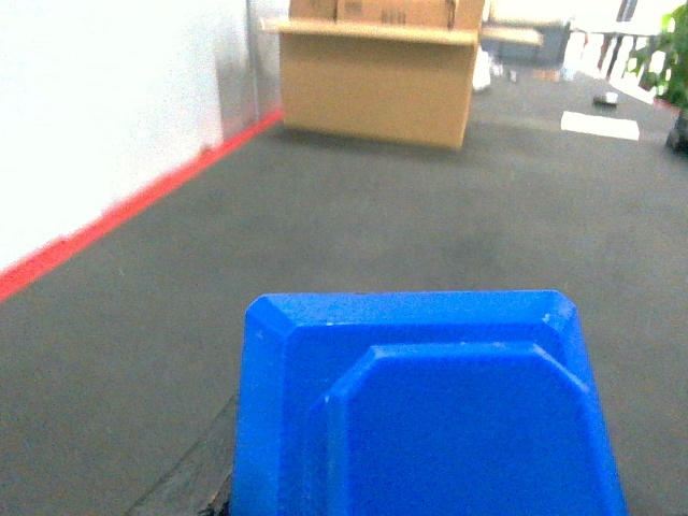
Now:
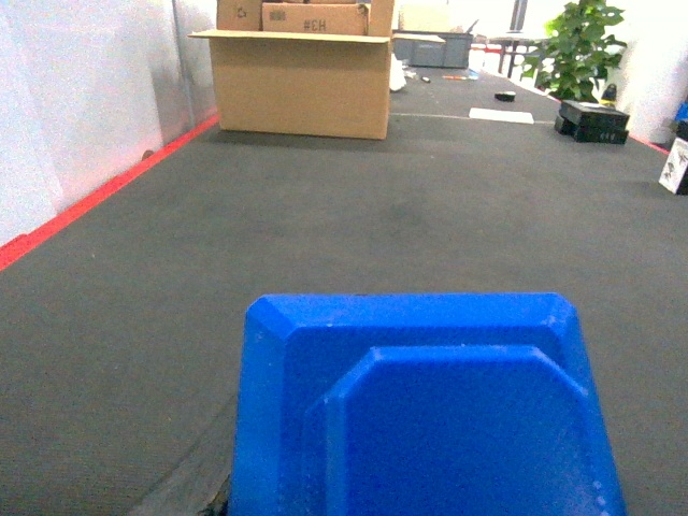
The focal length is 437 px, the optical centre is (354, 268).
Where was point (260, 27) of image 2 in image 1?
[334, 17]
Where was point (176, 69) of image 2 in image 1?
[244, 58]
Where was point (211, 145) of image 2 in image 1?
[271, 145]
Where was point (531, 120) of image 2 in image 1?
[636, 131]
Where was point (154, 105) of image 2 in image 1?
[217, 100]
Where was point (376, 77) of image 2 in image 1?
[457, 79]
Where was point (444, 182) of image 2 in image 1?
[524, 207]
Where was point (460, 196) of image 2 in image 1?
[542, 228]
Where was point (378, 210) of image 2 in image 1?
[442, 239]
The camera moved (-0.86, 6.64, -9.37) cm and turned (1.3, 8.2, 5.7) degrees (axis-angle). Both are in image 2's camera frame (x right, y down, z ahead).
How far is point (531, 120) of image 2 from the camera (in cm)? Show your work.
Match in image 1: (636, 131)
Lens distortion: small
With the camera's turn undone = (636, 131) rotated by (-1.3, -8.2, -5.7) degrees = (540, 129)
Parallax in x = 540 - 531 = 9 px, too small to triangulate
Depth ≈ 148.8 cm
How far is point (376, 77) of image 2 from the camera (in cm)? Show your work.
Match in image 1: (457, 79)
Lens distortion: small
With the camera's turn undone = (457, 79) rotated by (-1.3, -8.2, -5.7) degrees = (374, 88)
Parallax in y = 88 - 77 = 11 px
Pixels from centre = 88 - 268 = -180 px
Depth = (focal length · move down - pixels from centre · move ahead) / parallax = (437 · 6.64 - (-180) · (-9.37)) / 11 = (2901.68 - 1686.6) / 11 = 1215.08 / 11 = 110.5 cm
